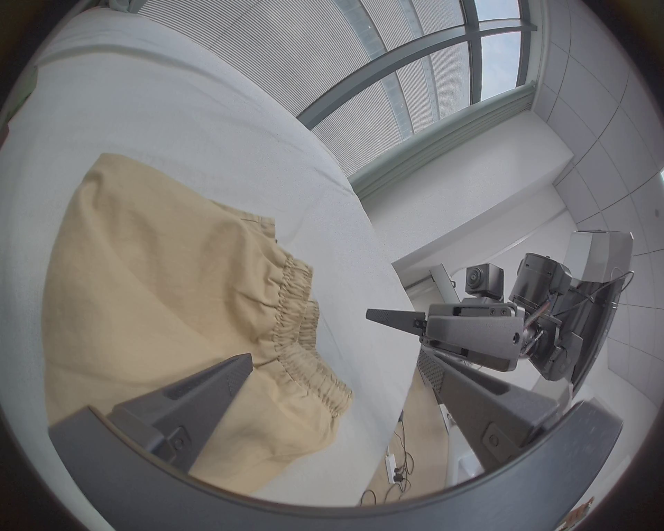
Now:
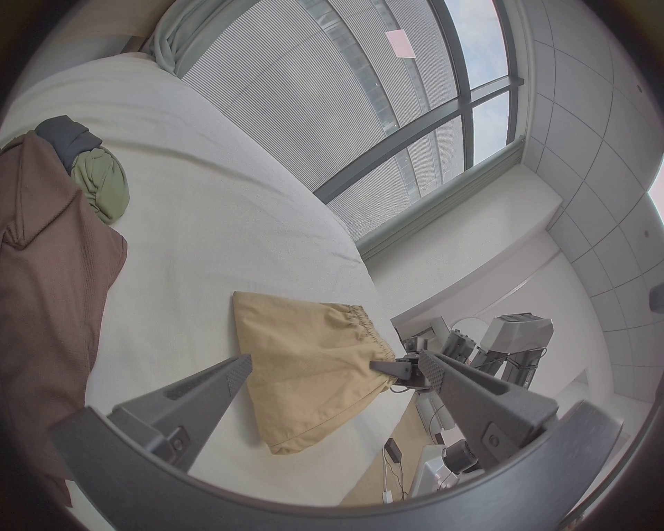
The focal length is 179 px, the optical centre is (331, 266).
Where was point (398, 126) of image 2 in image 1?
[385, 49]
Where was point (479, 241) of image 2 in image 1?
[480, 184]
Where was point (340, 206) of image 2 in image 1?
[323, 135]
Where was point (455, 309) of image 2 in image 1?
[454, 258]
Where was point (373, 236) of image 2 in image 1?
[363, 176]
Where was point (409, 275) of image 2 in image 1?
[405, 219]
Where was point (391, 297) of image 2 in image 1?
[386, 245]
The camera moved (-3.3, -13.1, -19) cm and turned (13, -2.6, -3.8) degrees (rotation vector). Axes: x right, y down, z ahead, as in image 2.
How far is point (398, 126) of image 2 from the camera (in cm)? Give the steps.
Match in image 1: (385, 49)
Lens distortion: too large to triangulate
Depth by eye ~ 118.5 cm
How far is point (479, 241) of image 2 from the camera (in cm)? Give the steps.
Match in image 1: (480, 184)
Lens distortion: too large to triangulate
Depth by eye ~ 166.9 cm
